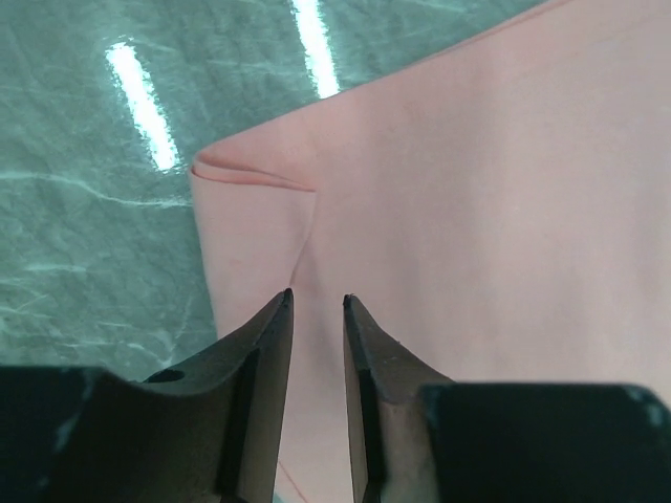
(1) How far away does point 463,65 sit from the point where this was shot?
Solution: 192 mm.
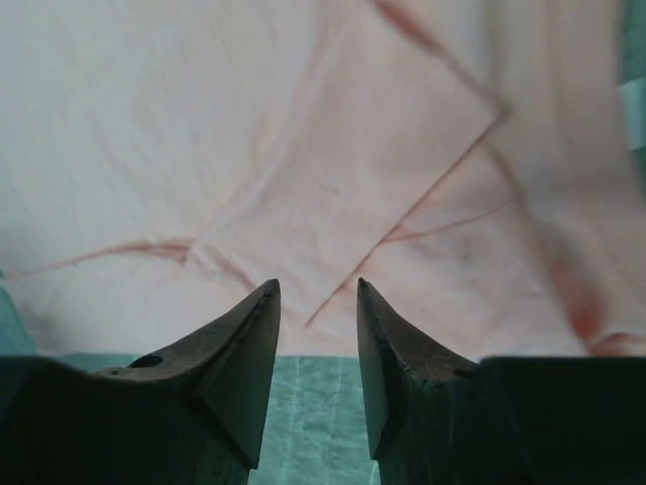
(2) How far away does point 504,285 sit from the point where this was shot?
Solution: 192 mm.
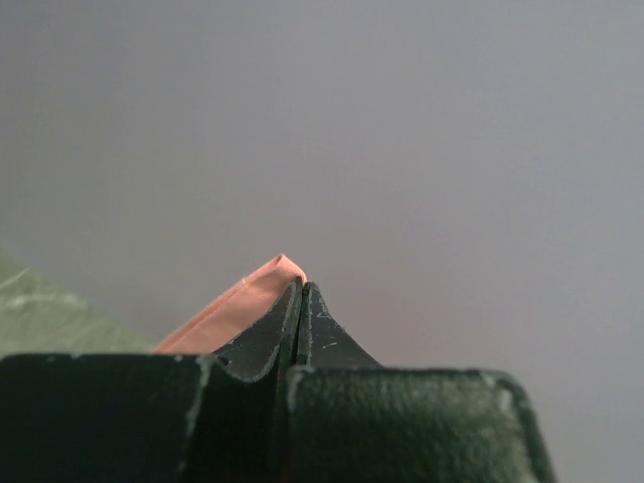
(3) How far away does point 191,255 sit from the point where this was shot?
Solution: 471 mm.
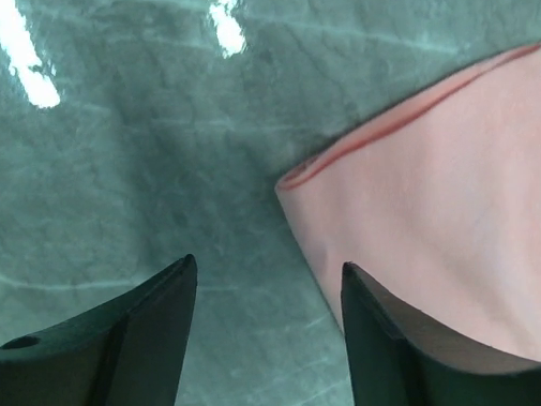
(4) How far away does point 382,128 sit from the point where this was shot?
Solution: 163 mm.
